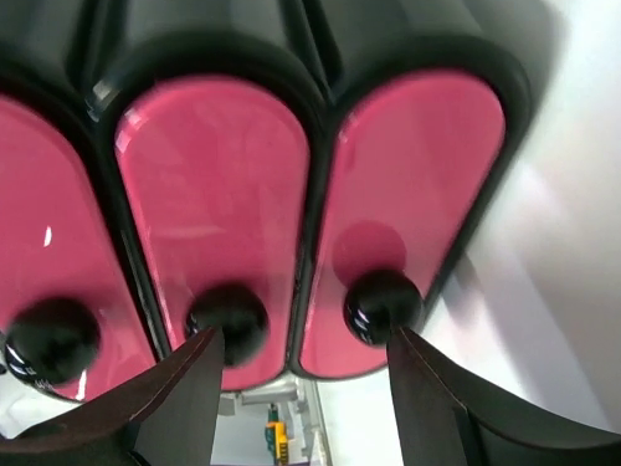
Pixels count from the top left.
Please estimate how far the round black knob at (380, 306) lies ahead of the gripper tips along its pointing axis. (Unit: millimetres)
13 mm
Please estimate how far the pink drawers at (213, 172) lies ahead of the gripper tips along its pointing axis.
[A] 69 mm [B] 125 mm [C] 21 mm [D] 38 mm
C
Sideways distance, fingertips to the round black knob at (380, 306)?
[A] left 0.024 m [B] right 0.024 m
B
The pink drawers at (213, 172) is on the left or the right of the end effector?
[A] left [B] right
A
